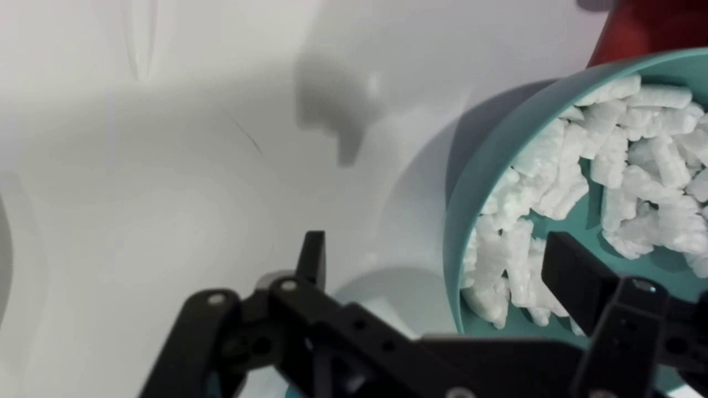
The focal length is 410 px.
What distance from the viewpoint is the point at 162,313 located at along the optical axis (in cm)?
21.4

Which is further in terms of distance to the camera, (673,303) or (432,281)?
(432,281)

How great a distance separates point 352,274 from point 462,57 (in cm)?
12.4

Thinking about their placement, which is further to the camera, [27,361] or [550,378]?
[27,361]

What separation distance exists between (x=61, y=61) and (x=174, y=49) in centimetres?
4.4

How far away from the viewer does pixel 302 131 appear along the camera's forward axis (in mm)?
188

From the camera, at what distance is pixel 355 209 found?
0.21 meters

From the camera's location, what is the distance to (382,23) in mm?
174

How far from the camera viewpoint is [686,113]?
0.635ft

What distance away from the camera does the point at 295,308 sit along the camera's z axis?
105mm

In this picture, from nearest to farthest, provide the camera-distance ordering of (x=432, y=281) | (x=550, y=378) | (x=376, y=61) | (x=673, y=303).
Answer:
1. (x=550, y=378)
2. (x=673, y=303)
3. (x=376, y=61)
4. (x=432, y=281)

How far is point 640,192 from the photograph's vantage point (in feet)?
0.71

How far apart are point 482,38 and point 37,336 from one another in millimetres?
265

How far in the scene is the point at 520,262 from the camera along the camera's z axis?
8.83 inches

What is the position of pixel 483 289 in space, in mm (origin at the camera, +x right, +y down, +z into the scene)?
(69, 49, 223)

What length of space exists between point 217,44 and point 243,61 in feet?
0.04

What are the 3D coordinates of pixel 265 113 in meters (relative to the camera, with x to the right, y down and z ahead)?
(-0.041, -0.039, 0.181)
